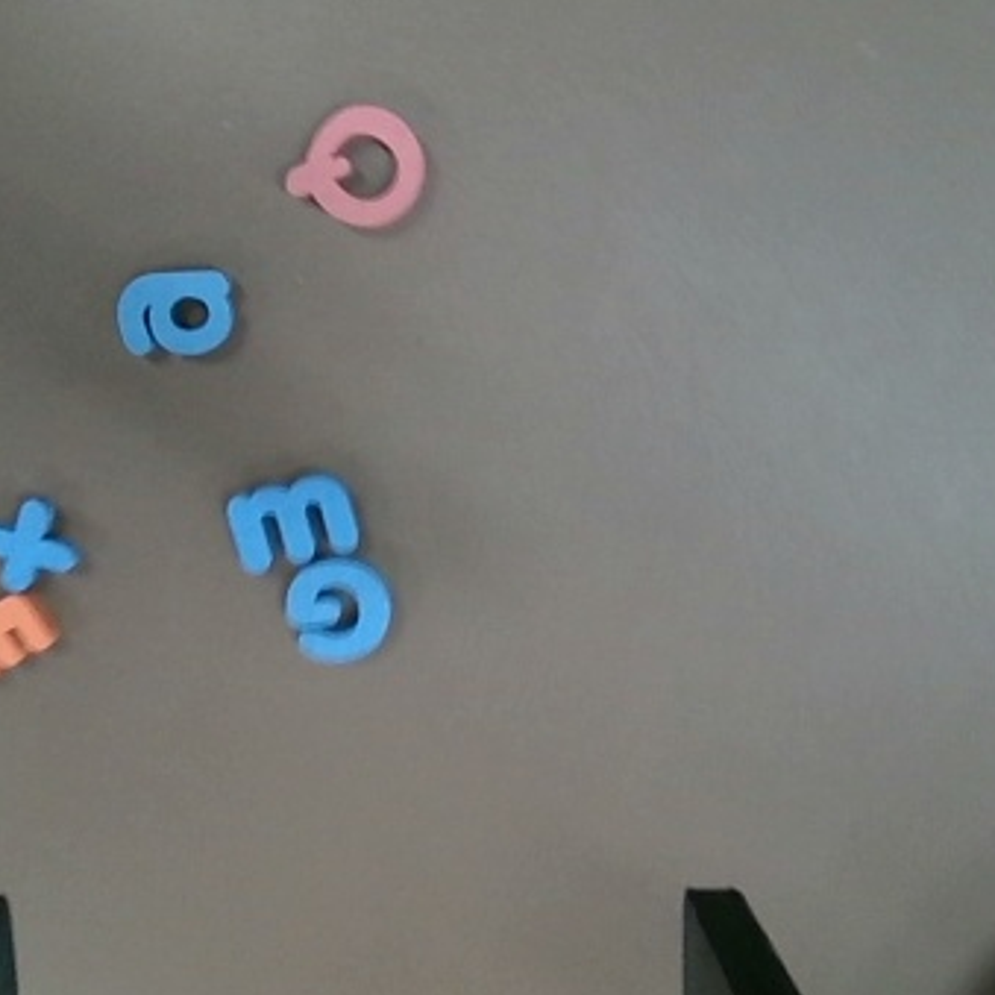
1. Does the blue letter located at (336, 597) fit in 2 inches of space side to side? Reply YES or NO.
YES.
